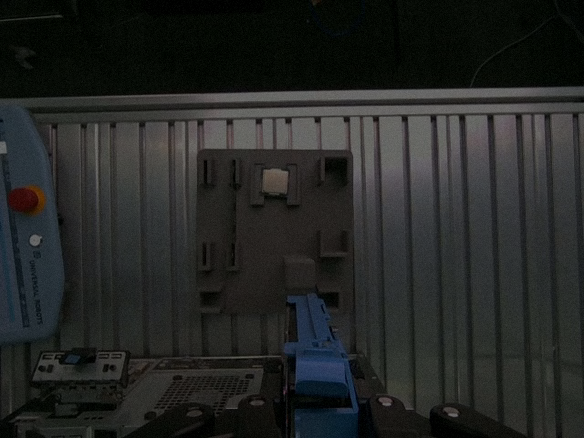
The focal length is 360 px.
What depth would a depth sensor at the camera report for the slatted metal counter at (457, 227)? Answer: 48.8 cm.
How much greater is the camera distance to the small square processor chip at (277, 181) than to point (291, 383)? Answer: 34.4 cm.
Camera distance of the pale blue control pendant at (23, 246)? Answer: 43.9 cm.
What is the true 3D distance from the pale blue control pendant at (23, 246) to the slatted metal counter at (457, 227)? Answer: 55.8 cm.
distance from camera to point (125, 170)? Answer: 48.3 cm.
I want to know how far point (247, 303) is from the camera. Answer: 47.4 cm.
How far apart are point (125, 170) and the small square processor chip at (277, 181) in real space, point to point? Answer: 20.6 cm.
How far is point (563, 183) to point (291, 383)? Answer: 53.8 cm.
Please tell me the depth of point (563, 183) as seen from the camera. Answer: 49.2 cm.
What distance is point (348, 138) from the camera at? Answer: 49.2 cm.
